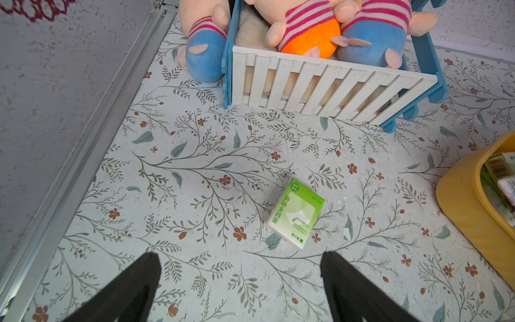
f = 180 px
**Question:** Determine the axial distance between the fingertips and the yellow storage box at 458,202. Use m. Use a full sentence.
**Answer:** Along the tool axis, the yellow storage box at 458,202 sits beyond the tool tip by 0.126 meters.

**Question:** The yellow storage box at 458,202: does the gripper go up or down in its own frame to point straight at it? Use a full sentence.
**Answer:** To aim directly at the yellow storage box at 458,202, the end effector must shift, in its own frame, down.

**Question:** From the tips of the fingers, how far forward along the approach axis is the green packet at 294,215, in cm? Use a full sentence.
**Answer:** Measured along the approach axis, the fingertips are short of the green packet at 294,215 by 11.6 centimeters.

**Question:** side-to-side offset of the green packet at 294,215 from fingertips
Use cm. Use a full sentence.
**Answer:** Lining my fingers up with the green packet at 294,215 takes a sideways move of 6.3 centimeters right.

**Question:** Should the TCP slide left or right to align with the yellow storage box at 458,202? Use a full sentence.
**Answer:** With respect to the fingers, the yellow storage box at 458,202 is located on the right.

